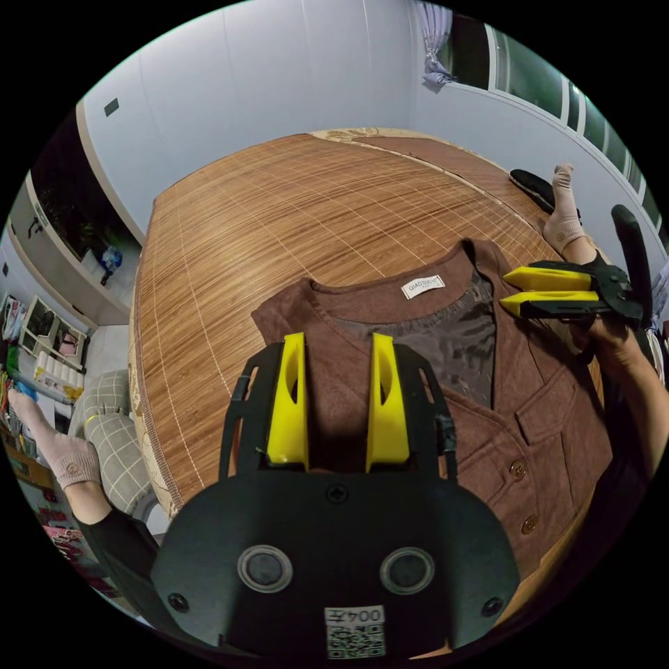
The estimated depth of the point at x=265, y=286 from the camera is 9.2 inches.
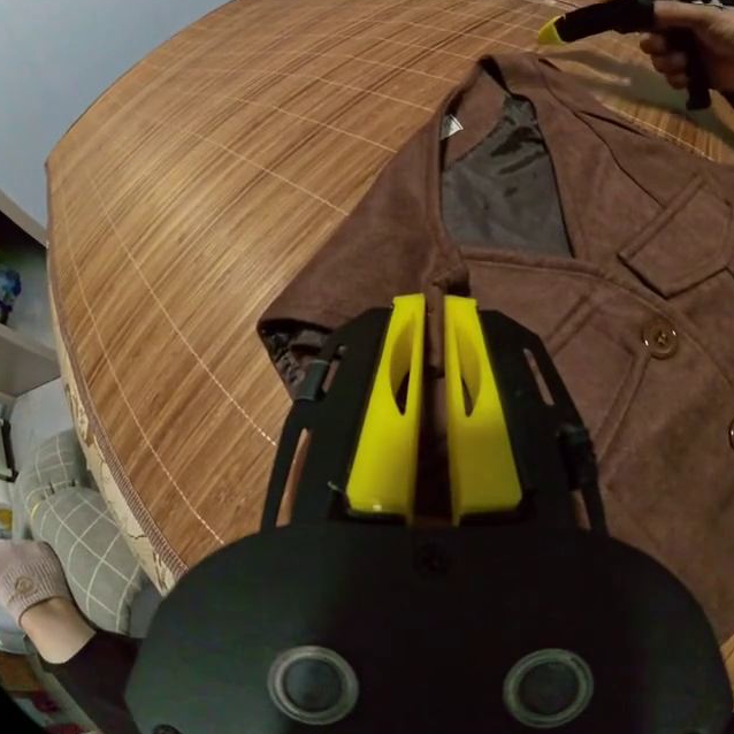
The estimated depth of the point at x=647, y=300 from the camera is 5.8 inches.
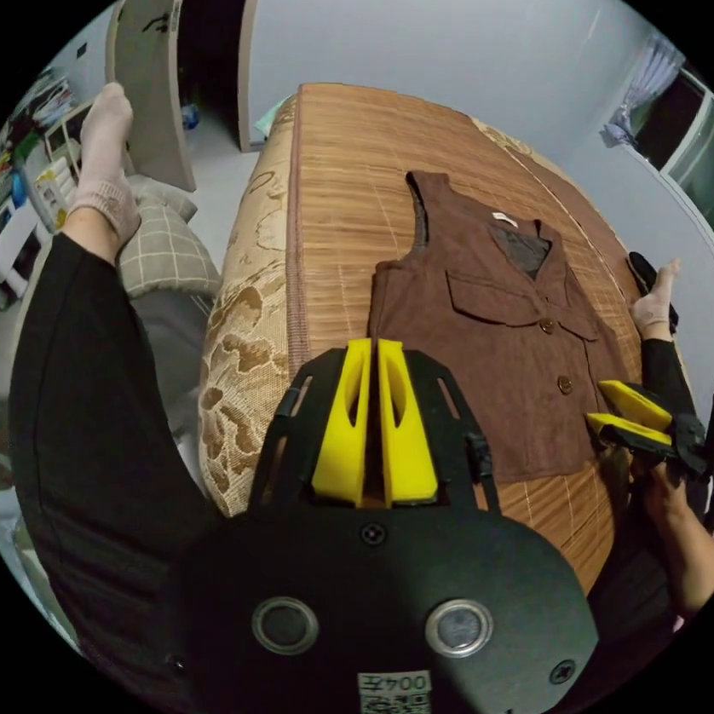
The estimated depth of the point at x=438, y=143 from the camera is 18.8 inches.
